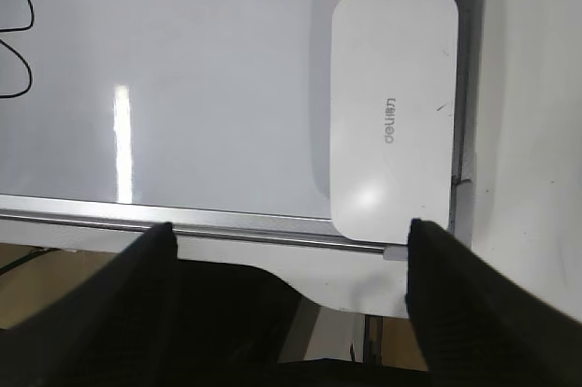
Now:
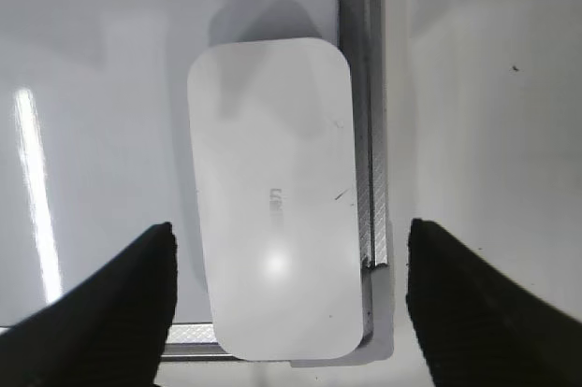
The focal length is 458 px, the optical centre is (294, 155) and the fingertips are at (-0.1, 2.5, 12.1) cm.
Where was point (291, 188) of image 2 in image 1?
[403, 99]
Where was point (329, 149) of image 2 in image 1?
[436, 70]
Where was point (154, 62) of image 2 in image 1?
[303, 7]
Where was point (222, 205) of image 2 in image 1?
[348, 110]
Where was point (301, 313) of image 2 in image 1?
[400, 201]
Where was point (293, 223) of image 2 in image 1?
[401, 129]
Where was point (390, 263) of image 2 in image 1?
[473, 181]
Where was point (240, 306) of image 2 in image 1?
[355, 193]
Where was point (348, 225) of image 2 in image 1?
[445, 132]
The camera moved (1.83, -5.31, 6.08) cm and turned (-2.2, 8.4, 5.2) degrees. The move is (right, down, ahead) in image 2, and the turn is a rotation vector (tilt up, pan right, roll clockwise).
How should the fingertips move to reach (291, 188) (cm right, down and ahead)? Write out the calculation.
In image 1: (403, 99)
Lens distortion: small
Without the rotation = (403, 99) rotated by (2.2, -8.4, -5.2) degrees = (328, 76)
Disparity in y = 76 − 188 = -112 px
Pixels from centre = 76 − 155 = -79 px
Depth = (focal length × move down − pixels from centre × move ahead) ÷ disparity = (458 × (-5.31) − (-79) × 6.08) ÷ (-112) = (-2431.98 − (-480.32)) ÷ (-112) = -1951.66 ÷ (-112) = 17.4 cm
Right of the camera = (x − centre x) × depth ÷ focal length = (291 − 294) × 17.4 ÷ 458 = -0.1 cm
Down from the camera = (y − centre y) × depth ÷ focal length = (188 − 155) × 17.4 ÷ 458 = 1.3 cm
Offset = (right, down, depth) − fingertips = (-0.1, 1.3, 17.4) − (-0.1, 2.5, 12.1) = (0.0, -1.2, 5.3) cm
Would the fingertips close on that exact spot? no
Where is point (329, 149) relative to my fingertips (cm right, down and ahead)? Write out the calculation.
In image 1: (436, 70)
Lens distortion: small
Without the rotation = (436, 70) rotated by (2.2, -8.4, -5.2) degrees = (357, 45)
Disparity in y = 45 − 149 = -104 px
Pixels from centre = 45 − 155 = -110 px
Depth = (focal length × move down − pixels from centre × move ahead) ÷ disparity = (458 × (-5.31) − (-110) × 6.08) ÷ (-104) = (-2431.98 − (-668.8)) ÷ (-104) = -1763.18 ÷ (-104) = 17.0 cm
Right of the camera = (x − centre x) × depth ÷ focal length = (329 − 294) × 17.0 ÷ 458 = 1.3 cm
Down from the camera = (y − centre y) × depth ÷ focal length = (149 − 155) × 17.0 ÷ 458 = -0.2 cm
Offset = (right, down, depth) − fingertips = (1.3, -0.2, 17.0) − (-0.1, 2.5, 12.1) = (1.4, -2.7, 4.9) cm
Would the fingertips close on that exact spot? no
